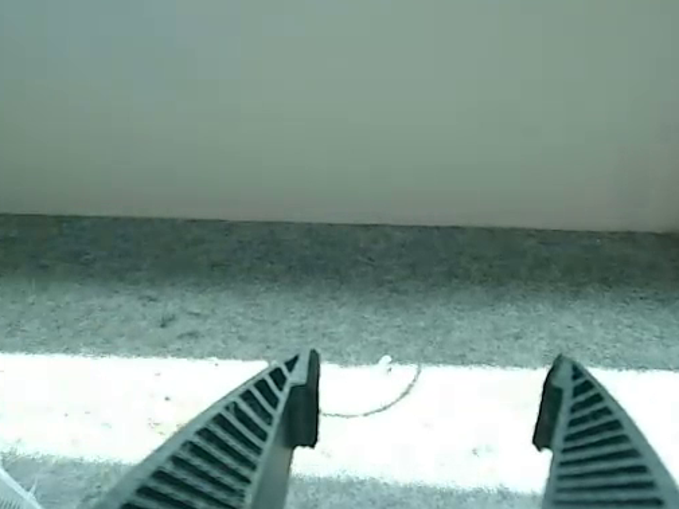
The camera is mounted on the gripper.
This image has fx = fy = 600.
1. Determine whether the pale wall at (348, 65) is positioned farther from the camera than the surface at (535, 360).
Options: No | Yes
Yes
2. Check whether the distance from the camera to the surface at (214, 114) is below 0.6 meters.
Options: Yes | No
Yes
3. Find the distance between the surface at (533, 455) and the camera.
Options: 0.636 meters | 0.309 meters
0.309 meters
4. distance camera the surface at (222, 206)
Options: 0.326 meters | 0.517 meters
0.517 meters
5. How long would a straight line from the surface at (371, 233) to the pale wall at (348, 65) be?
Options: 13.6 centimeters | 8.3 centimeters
13.6 centimeters
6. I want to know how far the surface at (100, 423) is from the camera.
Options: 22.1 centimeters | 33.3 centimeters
33.3 centimeters
